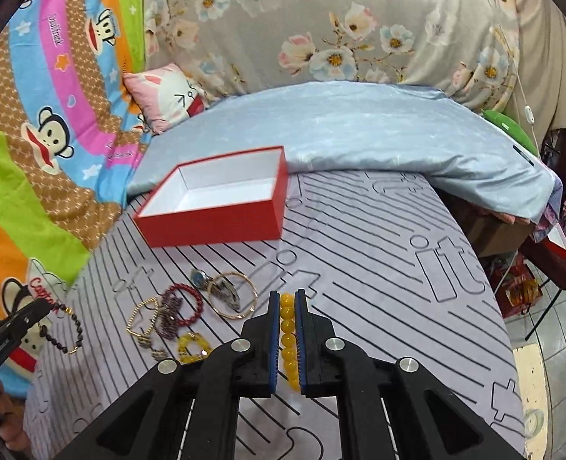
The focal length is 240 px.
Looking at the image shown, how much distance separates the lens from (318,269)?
0.923ft

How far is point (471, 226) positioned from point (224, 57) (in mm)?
1227

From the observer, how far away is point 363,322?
218mm

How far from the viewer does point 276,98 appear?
95.1 cm

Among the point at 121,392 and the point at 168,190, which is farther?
the point at 168,190

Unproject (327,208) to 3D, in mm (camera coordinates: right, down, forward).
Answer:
(68, -33, 365)

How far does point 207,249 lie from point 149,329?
0.474 feet

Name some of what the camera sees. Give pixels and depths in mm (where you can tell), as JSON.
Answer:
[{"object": "folded light blue blanket", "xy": [364, 127], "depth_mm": 554}, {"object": "yellow bead bracelet", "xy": [288, 339]}, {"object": "pink pillow", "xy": [164, 96], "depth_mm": 835}, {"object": "tiled floor", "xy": [556, 328]}]

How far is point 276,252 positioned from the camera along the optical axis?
1.031 ft

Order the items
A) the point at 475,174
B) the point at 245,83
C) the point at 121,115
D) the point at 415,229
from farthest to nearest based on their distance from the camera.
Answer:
the point at 245,83, the point at 121,115, the point at 475,174, the point at 415,229

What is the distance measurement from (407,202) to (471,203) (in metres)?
0.23

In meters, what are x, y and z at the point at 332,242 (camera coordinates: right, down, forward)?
(0.065, 0.016, 0.311)

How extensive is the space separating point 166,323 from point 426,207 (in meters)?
0.41

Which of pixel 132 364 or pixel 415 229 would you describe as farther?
pixel 415 229

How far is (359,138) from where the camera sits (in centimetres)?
49.4

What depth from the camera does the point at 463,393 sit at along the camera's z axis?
0.13 meters

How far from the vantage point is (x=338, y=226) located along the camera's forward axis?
0.33m

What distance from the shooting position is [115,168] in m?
0.55
